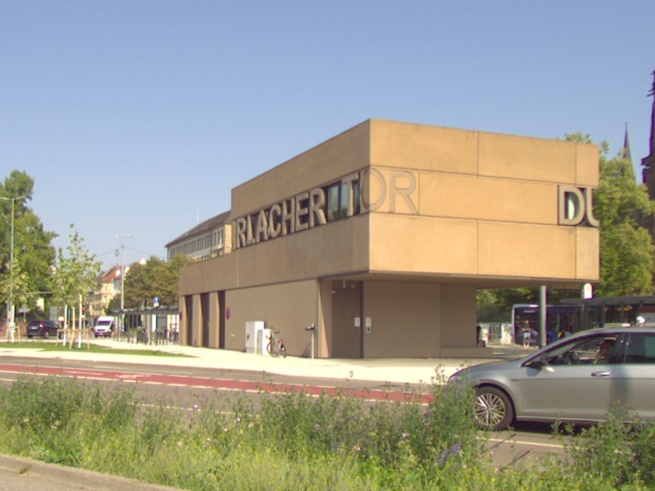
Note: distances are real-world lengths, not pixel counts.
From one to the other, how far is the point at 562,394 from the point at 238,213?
2515cm

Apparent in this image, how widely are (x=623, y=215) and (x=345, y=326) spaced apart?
60590 mm

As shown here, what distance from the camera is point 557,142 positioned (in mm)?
27191

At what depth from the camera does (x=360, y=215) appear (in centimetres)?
2405

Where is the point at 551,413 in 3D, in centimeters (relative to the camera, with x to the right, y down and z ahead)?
(293, 218, 1022)

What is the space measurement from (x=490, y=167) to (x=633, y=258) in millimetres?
53426

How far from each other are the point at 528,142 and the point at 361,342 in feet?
28.5

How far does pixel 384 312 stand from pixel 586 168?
8.40 metres

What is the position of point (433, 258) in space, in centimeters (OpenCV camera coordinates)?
(330, 45, 2444)

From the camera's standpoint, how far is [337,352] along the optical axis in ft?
87.7

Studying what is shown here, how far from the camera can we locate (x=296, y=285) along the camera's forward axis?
2808cm

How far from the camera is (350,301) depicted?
27.2 metres

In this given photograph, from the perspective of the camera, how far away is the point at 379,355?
27323 millimetres

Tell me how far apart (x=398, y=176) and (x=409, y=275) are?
3.06 m

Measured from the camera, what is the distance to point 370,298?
2741 cm

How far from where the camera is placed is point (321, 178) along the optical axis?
26.7 m

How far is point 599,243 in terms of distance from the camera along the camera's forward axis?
1087 inches

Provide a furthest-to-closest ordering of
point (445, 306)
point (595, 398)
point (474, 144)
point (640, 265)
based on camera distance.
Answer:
point (640, 265), point (445, 306), point (474, 144), point (595, 398)

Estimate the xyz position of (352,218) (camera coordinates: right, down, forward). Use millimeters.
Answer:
(761, -833, 24678)

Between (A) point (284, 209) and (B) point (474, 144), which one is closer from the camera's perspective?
(B) point (474, 144)

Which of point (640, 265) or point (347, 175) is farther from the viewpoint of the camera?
point (640, 265)

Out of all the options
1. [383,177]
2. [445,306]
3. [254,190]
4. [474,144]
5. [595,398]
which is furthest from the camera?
[254,190]

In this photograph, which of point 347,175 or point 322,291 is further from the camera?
point 322,291
